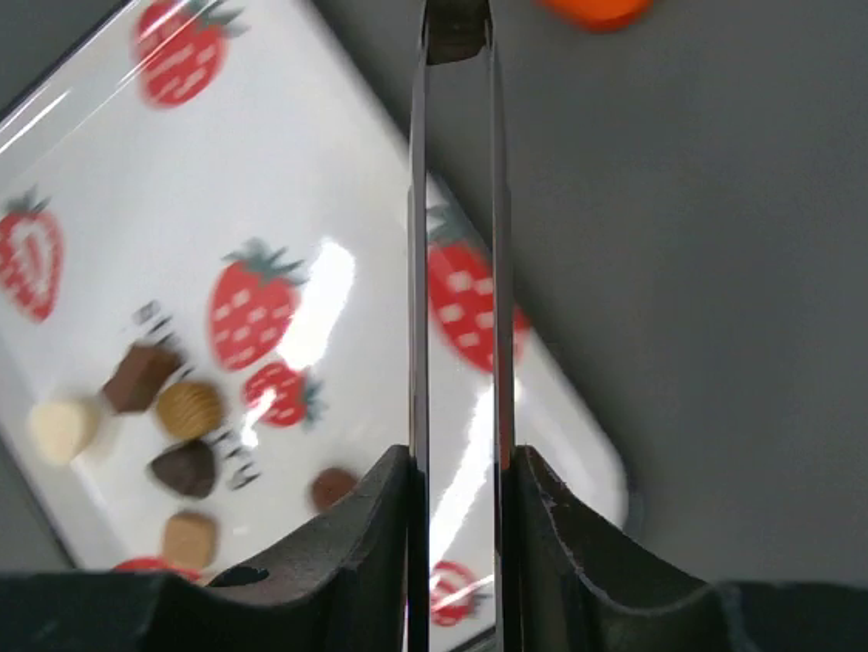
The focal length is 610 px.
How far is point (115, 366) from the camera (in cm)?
31.2
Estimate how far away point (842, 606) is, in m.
0.03
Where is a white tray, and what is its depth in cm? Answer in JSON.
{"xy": [280, 153], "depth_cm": 29.2}
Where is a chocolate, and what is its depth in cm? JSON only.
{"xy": [145, 366], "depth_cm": 29.2}
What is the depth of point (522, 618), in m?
0.12
